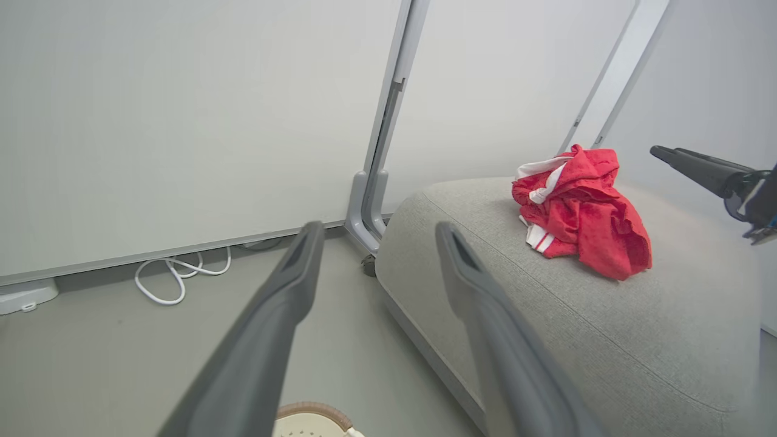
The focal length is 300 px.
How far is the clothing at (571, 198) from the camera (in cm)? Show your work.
Physical size ≈ 17.9 cm
Endpoints: (555, 157), (601, 274)
Apparent size = sqrt((601 - 555)^2 + (274 - 157)^2) = 126 px
Distance = focal length * physical size / apparent size = 300 * 17.9 / 126 = 42.6 cm
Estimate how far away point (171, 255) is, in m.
0.646
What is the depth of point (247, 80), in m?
0.556
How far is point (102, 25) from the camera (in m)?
0.403
